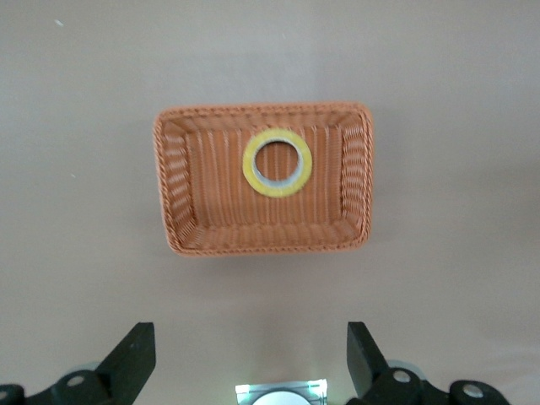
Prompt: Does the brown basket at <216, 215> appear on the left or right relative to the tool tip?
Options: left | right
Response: left

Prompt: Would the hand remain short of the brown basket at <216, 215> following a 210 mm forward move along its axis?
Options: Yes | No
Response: Yes

